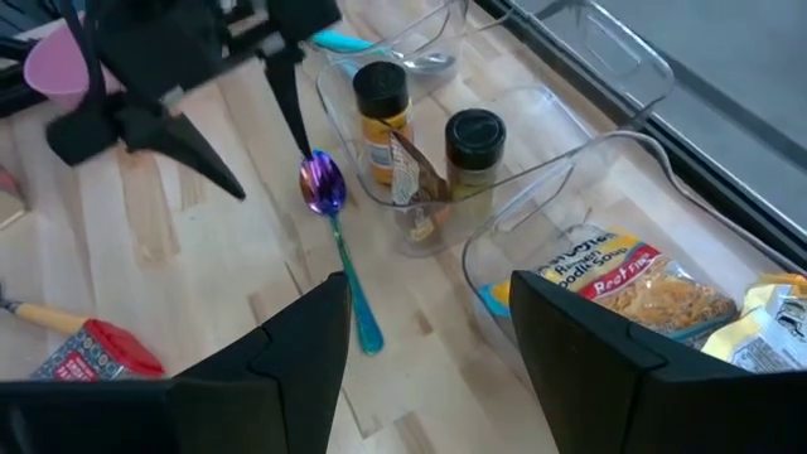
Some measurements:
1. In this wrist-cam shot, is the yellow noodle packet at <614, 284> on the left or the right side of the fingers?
right
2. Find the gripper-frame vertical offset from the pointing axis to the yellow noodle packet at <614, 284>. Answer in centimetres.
7.9 down
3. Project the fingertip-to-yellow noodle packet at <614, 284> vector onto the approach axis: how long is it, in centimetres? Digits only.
14.8
